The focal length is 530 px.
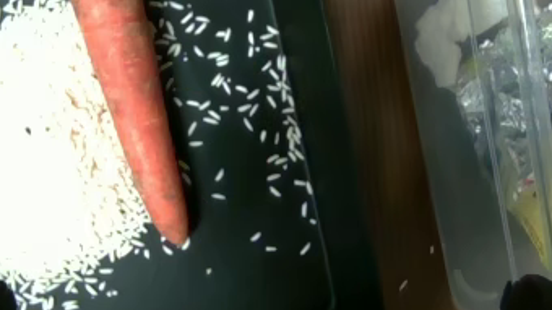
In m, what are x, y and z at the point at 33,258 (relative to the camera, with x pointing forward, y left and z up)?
(0.236, 0.110, -0.047)

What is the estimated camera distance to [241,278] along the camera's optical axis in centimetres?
26.5

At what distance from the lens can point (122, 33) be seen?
21.3cm

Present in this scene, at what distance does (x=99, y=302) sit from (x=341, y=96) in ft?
0.48

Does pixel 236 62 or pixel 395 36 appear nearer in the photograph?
pixel 236 62

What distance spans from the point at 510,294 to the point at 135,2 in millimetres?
181

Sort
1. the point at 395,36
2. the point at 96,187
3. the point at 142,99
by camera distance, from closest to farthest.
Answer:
the point at 142,99, the point at 96,187, the point at 395,36

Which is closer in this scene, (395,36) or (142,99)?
(142,99)

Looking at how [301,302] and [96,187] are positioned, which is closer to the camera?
[96,187]

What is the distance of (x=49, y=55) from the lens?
0.743ft

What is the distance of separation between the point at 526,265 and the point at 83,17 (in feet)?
0.69

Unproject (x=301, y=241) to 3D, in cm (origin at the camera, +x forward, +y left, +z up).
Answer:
(27.1, -1.2, -4.3)

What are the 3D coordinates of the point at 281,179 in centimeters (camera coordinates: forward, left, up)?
(26.4, -0.2, -1.2)

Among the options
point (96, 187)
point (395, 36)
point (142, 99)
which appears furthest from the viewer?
point (395, 36)

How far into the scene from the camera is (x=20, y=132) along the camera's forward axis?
0.23m

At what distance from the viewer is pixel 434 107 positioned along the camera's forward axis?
0.27 m

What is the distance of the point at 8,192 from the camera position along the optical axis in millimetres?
230

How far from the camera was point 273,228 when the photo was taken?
26.6cm

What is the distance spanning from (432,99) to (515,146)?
63 millimetres

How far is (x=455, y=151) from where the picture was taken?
0.26 m

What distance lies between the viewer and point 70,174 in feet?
0.77

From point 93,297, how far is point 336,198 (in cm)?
12.3

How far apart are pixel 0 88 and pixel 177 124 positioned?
7.8 cm
